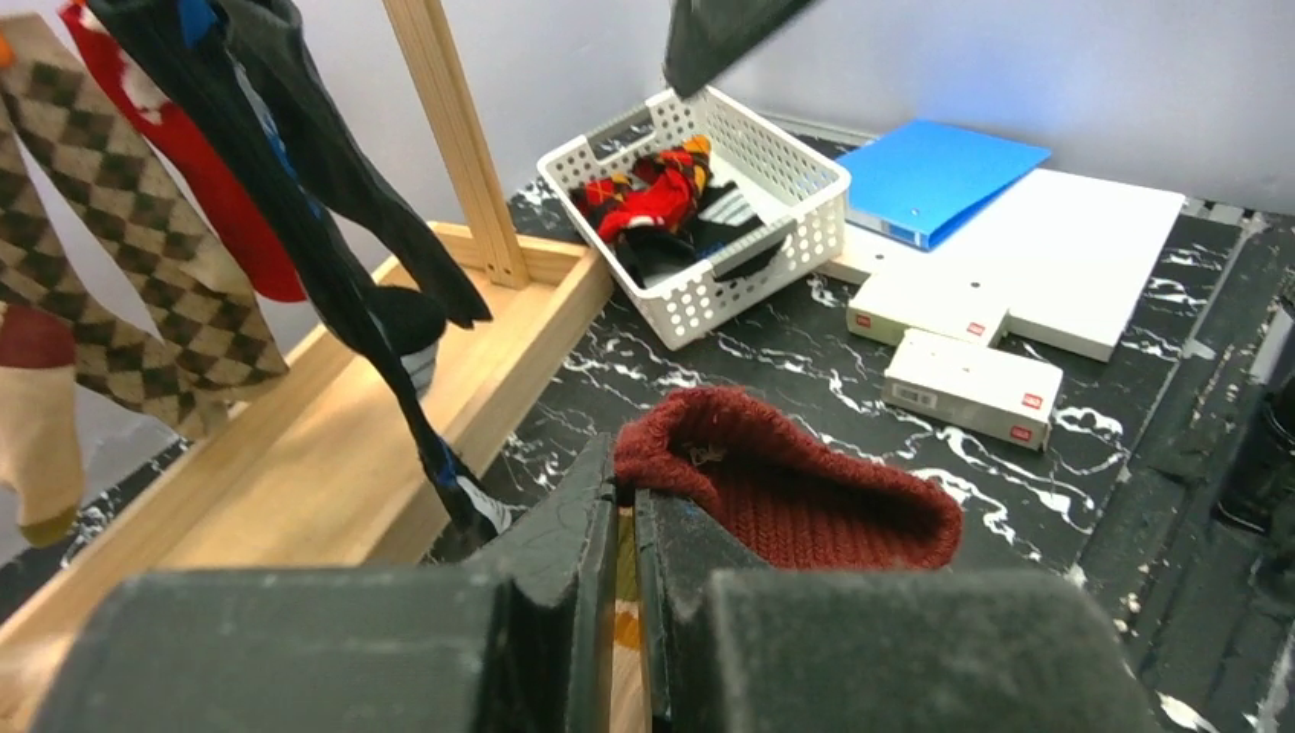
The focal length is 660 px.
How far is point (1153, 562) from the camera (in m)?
0.408
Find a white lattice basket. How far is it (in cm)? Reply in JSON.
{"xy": [793, 184], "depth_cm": 64.4}
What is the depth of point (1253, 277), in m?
0.539
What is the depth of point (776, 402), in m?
0.543
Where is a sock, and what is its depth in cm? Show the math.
Location: (41, 472)
Edges: (42, 313), (42, 545)
Size in the image = 545 − 313 = 232 px
Physical size ≈ 16.1 cm
Depth = focal length × physical size / size in the image = 660 × 16.1 / 232 = 45.8 cm
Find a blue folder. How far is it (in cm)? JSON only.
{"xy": [932, 171], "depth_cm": 67.7}
